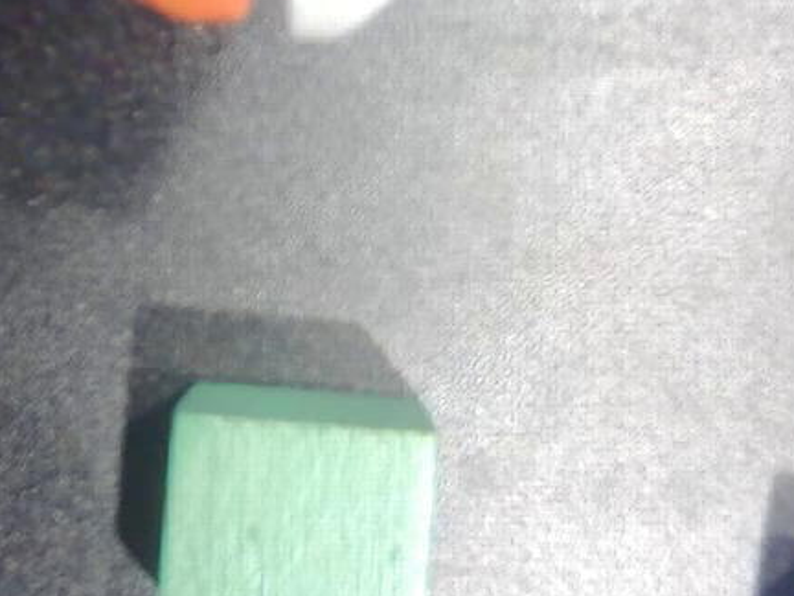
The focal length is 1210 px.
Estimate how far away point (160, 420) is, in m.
0.15
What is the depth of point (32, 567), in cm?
15.2
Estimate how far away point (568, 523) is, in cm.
15.9
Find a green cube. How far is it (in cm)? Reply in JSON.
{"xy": [300, 490], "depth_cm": 13.5}
